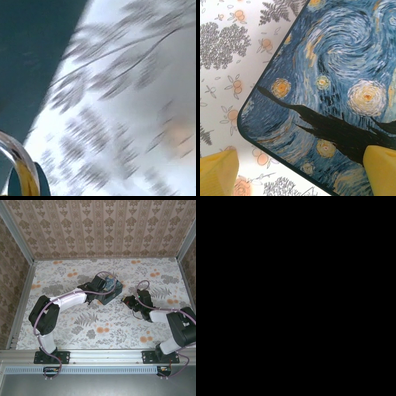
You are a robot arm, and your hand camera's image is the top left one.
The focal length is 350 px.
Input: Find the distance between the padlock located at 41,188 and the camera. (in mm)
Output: 89 mm
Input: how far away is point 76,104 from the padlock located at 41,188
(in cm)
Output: 7.6 cm
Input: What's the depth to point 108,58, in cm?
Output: 15.0 cm
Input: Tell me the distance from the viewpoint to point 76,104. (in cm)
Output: 16.2 cm
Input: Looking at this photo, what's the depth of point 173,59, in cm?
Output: 13.1 cm
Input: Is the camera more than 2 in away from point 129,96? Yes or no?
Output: yes
